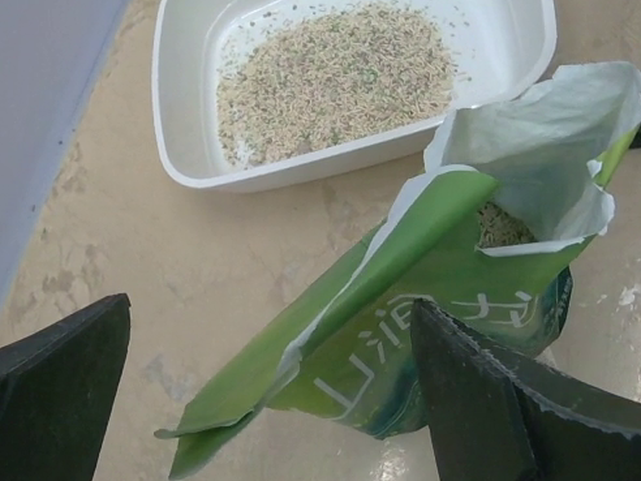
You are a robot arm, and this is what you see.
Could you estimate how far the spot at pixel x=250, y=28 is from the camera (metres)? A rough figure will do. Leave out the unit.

0.58

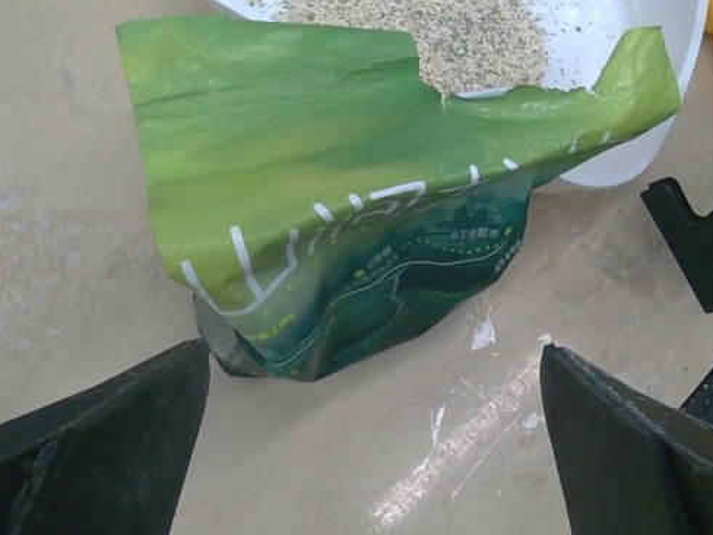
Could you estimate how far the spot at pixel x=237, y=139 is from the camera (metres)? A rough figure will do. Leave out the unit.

0.23

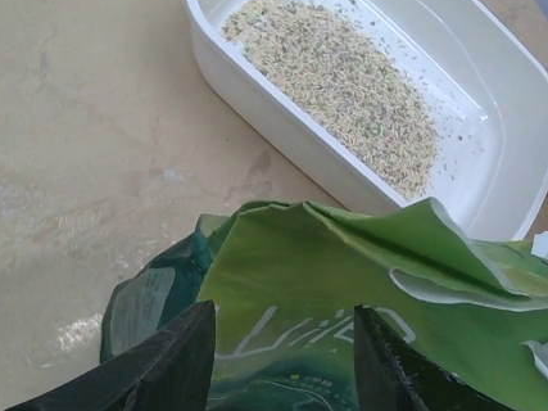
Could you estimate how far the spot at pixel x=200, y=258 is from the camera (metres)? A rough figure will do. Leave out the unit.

0.26

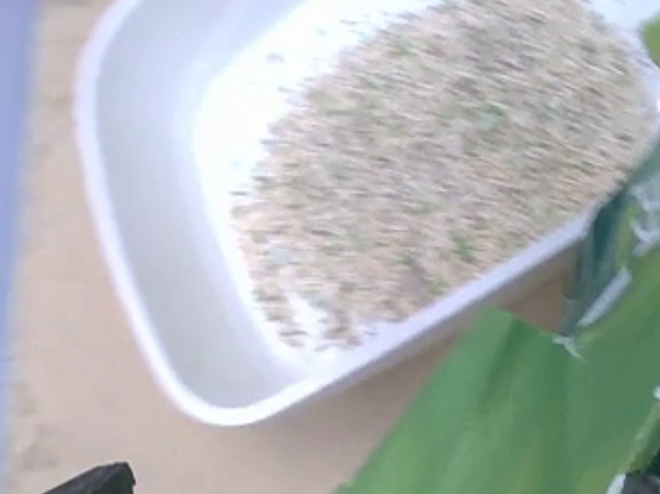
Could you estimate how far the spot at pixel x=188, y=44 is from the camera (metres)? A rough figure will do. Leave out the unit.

0.54

